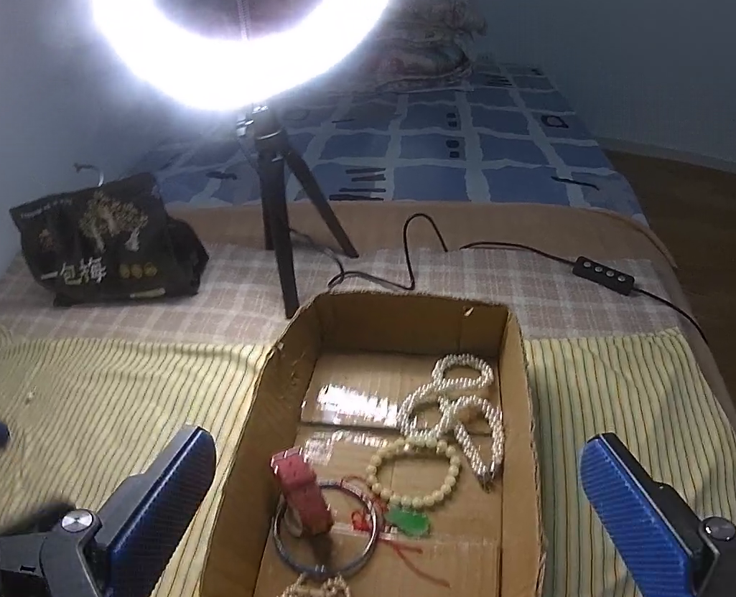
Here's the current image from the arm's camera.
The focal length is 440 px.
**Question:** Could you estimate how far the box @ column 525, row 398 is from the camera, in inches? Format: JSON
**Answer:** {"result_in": 10.5}

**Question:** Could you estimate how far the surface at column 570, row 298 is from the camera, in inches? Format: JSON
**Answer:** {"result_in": 16.3}

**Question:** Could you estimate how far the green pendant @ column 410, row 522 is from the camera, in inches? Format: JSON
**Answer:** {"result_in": 10.3}

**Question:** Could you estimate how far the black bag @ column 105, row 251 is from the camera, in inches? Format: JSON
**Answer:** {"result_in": 17.1}

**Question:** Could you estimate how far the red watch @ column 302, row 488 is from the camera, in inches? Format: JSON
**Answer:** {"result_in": 9.2}

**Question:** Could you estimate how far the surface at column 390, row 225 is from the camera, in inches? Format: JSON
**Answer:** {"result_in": 21.1}

